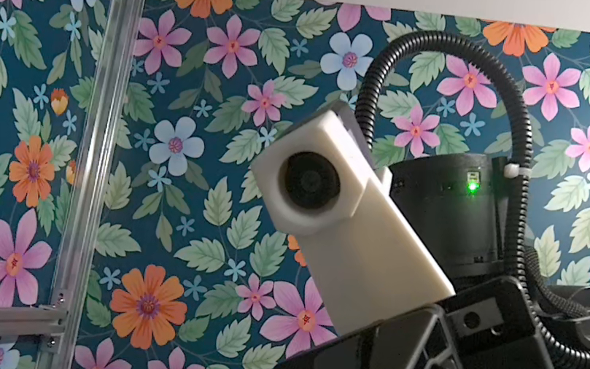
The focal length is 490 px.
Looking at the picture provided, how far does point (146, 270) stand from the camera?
77.6cm

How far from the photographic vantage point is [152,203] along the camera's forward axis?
801 millimetres

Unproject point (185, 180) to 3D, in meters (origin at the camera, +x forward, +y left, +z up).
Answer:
(0.802, 0.170, 0.000)

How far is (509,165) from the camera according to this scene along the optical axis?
24.7 centimetres

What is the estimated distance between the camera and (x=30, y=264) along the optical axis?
0.71 metres

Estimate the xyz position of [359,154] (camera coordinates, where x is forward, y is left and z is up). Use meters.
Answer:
(0.179, -0.023, 0.009)

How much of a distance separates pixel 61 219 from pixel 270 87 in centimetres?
36.9

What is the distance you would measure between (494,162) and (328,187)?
11.7 cm

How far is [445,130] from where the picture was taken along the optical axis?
76.2 cm

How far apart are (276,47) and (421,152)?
0.28 metres

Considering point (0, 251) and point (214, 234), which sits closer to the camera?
point (0, 251)

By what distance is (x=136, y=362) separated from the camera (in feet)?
2.44

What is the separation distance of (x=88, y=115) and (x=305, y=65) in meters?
0.34

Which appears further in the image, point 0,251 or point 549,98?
point 549,98

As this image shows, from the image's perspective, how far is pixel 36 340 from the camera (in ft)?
2.40

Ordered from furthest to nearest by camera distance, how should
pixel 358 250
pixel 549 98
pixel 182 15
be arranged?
pixel 182 15 → pixel 549 98 → pixel 358 250

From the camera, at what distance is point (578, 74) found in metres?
0.76

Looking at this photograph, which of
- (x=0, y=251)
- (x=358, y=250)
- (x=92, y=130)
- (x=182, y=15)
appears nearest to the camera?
(x=358, y=250)

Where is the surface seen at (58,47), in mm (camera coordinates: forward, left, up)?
(731, 316, 167)

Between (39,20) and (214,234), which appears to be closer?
(39,20)

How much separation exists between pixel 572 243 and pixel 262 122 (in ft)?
1.67

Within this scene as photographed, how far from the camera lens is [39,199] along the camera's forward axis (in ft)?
2.35

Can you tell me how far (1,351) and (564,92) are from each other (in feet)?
2.89
